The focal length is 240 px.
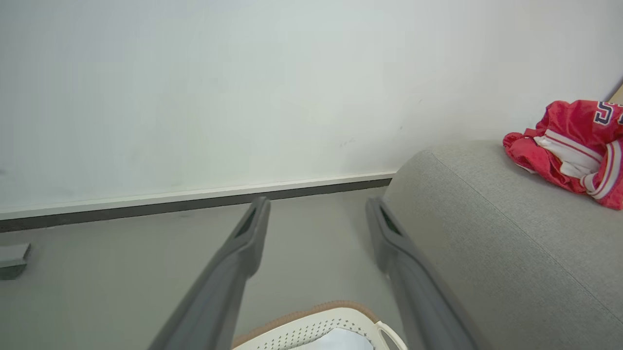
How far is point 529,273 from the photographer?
35.9 cm

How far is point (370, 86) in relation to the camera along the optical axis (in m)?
0.656

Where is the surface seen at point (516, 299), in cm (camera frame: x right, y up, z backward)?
(32.7, -18.4, -36.8)

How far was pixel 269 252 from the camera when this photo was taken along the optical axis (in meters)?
0.648

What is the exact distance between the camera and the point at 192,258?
0.594m

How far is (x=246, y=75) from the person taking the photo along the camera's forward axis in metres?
0.532

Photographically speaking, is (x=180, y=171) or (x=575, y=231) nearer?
(x=575, y=231)

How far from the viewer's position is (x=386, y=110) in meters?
0.729

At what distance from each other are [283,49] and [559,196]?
0.618 metres

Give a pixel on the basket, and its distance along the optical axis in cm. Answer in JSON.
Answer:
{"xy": [311, 316], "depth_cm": 41.1}

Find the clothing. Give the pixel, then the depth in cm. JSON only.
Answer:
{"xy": [575, 146], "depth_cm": 41.3}

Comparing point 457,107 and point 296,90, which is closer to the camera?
point 296,90

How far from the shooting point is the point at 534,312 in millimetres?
347

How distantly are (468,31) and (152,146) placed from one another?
89.0cm

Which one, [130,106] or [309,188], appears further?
[309,188]

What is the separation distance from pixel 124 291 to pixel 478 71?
114.7 centimetres

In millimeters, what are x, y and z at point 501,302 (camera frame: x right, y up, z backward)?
(317, -198, -387)

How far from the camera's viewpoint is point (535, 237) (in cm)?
37.1

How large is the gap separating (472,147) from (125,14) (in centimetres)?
74.5
